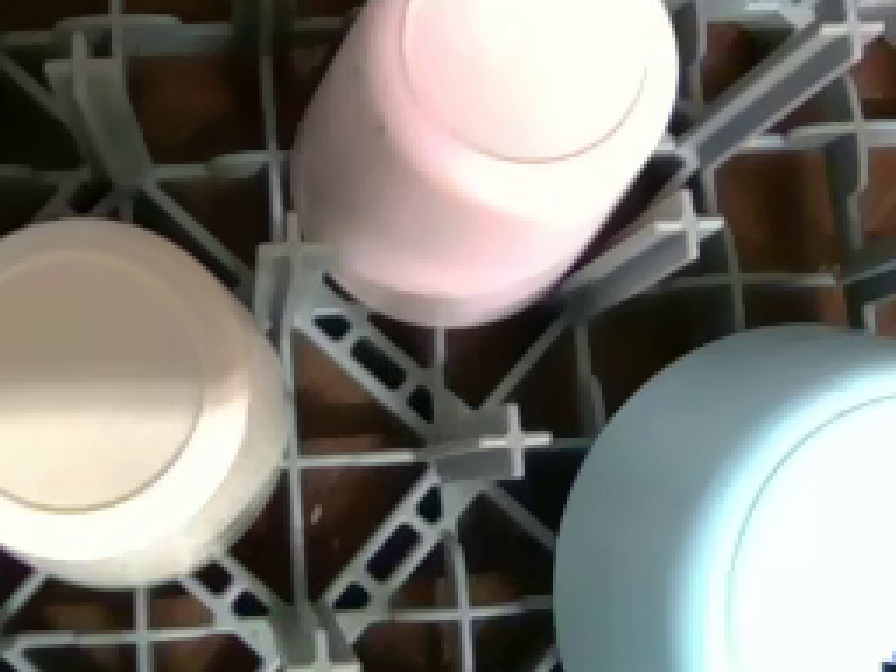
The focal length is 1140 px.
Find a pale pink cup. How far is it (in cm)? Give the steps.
Pixel: (495, 99)
Opposite edges: (346, 38), (618, 198)
Size in pixels = √((618 - 346)² + (198 - 38)²) = 316 px
True size ≈ 5.7 cm
Depth = focal length · true size / size in pixels = 1140 · 5.7 / 316 = 20.6 cm
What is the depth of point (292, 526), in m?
0.281
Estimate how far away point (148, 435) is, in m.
0.187
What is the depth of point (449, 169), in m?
0.202
